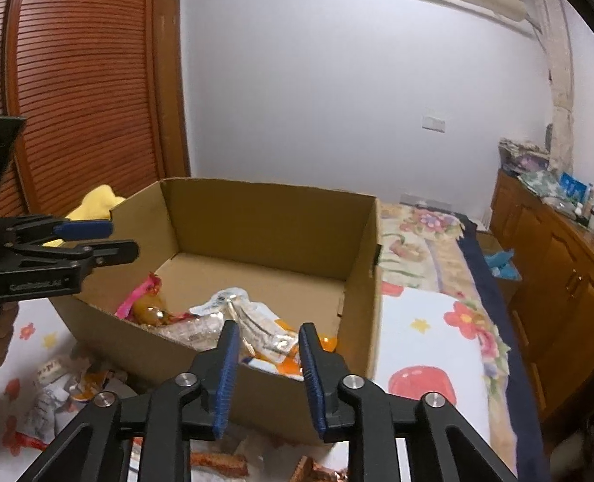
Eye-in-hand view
**For this image, is the camera closer to the spot at pixel (462, 66) or not, when compared with the spot at pixel (203, 237)? True or false?**
False

**depth from camera for the spot at pixel (180, 131)
Give it in cm. Roughly is fine. Reply in plain English.**
I'd say 202 centimetres.

**Which lies at the greater depth: the spot at pixel (467, 237) or the spot at pixel (204, 86)? Reply in plain English.**
The spot at pixel (204, 86) sits farther back.

**Give me the depth of the spot at pixel (100, 197). Give it in cm. Roughly is fine. Reply in plain English.**
Maybe 63 centimetres.

**Estimate depth: the spot at pixel (208, 150). Give it in cm. Roughly is fine. Reply in plain English.**
Roughly 217 centimetres from the viewpoint.

